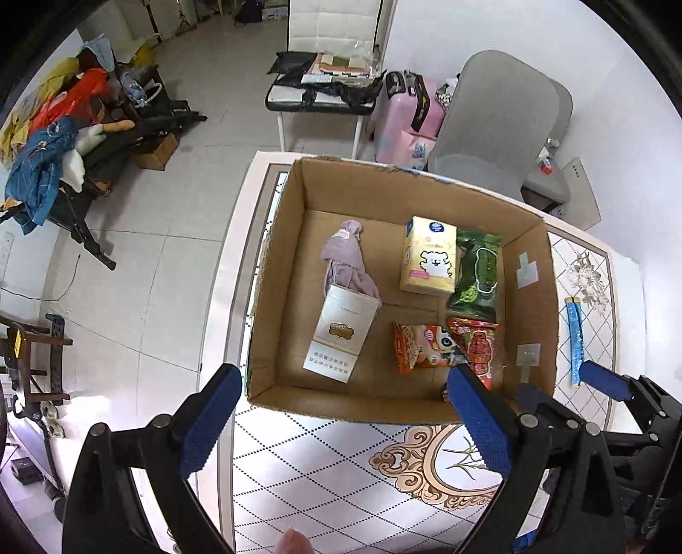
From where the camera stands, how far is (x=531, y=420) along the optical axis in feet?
0.21

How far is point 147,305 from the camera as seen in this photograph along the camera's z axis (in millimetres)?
988

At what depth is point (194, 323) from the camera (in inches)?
39.12

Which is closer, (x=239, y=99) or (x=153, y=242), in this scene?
(x=153, y=242)

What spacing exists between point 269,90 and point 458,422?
3.828ft

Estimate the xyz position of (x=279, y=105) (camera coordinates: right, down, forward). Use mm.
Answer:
(-245, -707, 803)

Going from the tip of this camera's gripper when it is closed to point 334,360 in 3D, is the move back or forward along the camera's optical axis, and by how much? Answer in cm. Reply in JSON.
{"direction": "forward", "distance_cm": 15.4}

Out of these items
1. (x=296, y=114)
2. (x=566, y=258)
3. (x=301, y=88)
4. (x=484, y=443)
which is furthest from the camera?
(x=296, y=114)

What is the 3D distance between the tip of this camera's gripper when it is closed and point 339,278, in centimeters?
16.7

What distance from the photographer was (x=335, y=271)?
293 mm

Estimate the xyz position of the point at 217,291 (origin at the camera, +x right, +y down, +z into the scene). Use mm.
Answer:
(-172, 3, 329)

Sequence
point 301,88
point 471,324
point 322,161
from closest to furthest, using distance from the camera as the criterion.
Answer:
point 322,161 → point 471,324 → point 301,88

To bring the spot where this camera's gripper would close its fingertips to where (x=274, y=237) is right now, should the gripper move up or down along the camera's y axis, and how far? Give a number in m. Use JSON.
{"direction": "up", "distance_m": 0.084}

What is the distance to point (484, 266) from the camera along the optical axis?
0.30 m

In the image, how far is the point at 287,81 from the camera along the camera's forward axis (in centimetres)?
80.0

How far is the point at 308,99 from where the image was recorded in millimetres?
794

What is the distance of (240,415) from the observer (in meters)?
0.29

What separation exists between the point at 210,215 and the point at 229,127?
0.65m

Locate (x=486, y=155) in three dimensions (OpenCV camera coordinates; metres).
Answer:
(0.510, -0.478, 0.740)

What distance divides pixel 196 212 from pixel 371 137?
39.81 inches

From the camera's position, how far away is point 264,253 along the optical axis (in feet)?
0.73

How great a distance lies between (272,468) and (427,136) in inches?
43.98

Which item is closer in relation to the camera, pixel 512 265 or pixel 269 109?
pixel 512 265

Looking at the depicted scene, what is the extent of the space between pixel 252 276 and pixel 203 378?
0.15 metres

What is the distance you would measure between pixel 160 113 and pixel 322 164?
1544 millimetres

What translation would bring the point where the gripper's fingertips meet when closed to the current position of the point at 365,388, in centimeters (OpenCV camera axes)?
(2.7, 8.7, 17.5)

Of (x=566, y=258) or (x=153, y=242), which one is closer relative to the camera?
(x=566, y=258)
